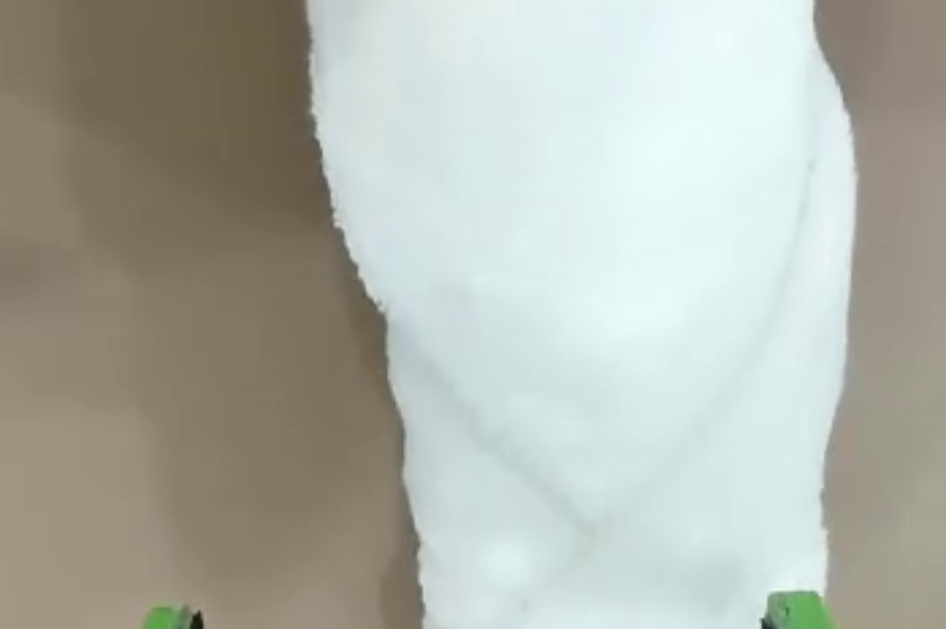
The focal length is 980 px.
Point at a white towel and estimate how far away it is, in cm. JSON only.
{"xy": [594, 367], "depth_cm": 13.7}
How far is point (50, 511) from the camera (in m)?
0.19
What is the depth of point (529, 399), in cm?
13.9
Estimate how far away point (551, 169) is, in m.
0.13
